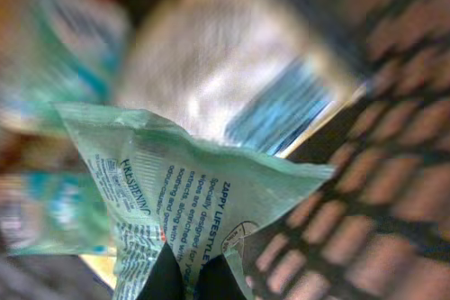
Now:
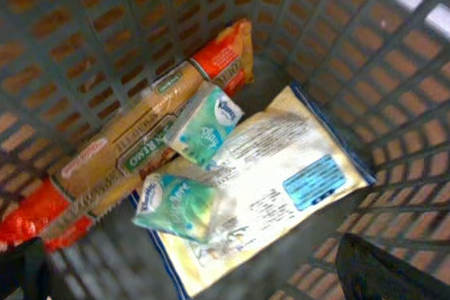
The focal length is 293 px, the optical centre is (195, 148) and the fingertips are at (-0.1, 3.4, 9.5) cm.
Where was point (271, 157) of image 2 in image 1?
[196, 86]
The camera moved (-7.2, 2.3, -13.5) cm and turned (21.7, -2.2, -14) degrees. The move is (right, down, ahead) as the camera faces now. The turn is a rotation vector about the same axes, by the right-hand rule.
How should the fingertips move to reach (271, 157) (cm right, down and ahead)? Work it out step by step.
Match in image 1: (196, 86)
Lens distortion: small
With the camera's turn undone = (196, 86) rotated by (-21.7, 2.2, 14) degrees = (209, 201)
Disparity in x = 209 − 271 = -62 px
Pixels from centre = 209 − 195 = 14 px
Depth = (focal length × move right − pixels from centre × move ahead) / disparity = (293 × (-7.2) − 14 × (-13.5)) / (-62) = (-2109.6 − (-189)) / (-62) = -1920.6 / (-62) = 31.0 cm
Right of the camera = (x − centre x) × depth / focal length = (271 − 195) × 31.0 / 293 = 8.0 cm
Down from the camera = (y − centre y) × depth / focal length = (157 − 148) × 31.0 / 293 = 1.0 cm
Offset = (right, down, depth) − fingertips = (8.0, 1.0, 31.0) − (-0.1, 3.4, 9.5) = (8.1, -2.4, 21.5) cm
Between the fingers? no
